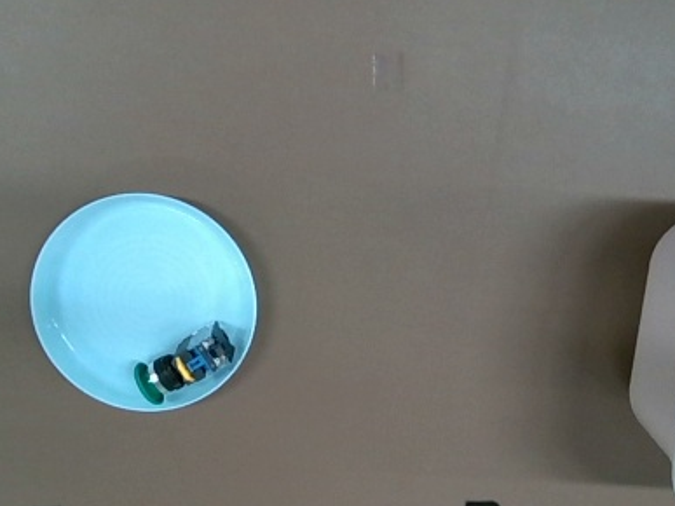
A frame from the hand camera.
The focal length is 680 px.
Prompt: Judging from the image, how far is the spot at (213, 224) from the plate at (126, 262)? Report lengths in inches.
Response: Approximately 3.3 inches.

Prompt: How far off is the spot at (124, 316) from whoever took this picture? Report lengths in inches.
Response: Roughly 22.5 inches from the viewpoint.

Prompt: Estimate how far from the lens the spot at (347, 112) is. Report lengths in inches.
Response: It's about 21.4 inches away.

